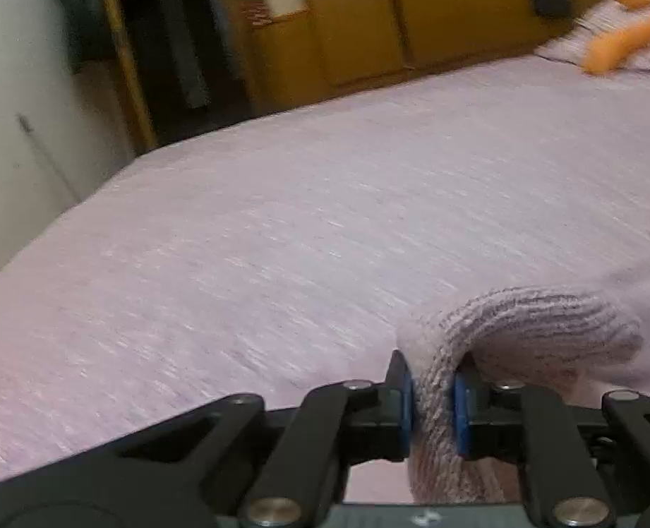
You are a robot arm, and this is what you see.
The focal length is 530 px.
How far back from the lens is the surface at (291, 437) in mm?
~84 millimeters.
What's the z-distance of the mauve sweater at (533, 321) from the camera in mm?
~129 millimeters.
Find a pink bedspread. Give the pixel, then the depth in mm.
(250, 250), 567 millimeters
